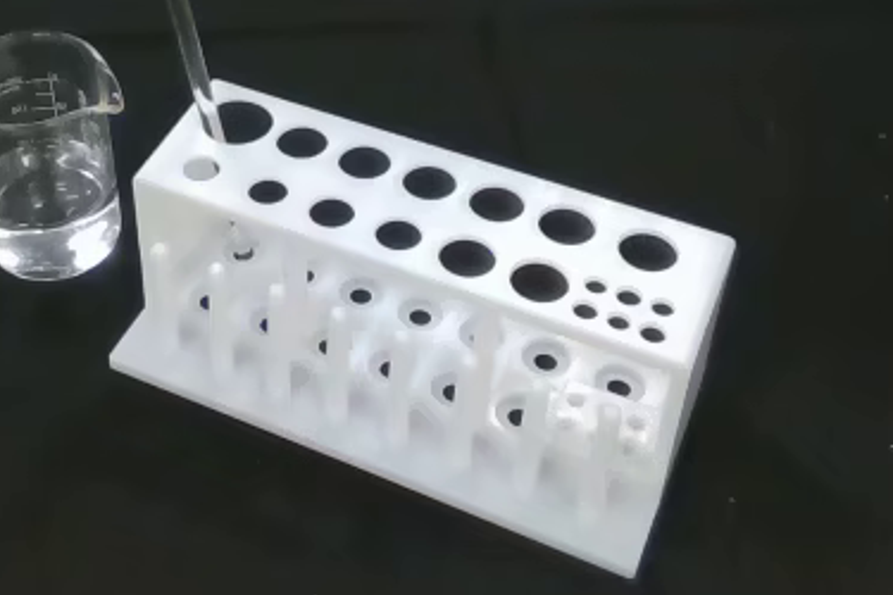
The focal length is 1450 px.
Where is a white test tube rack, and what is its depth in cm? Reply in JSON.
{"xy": [475, 332], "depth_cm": 55.0}
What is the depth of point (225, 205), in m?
0.582
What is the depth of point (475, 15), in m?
0.819
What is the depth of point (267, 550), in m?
0.563
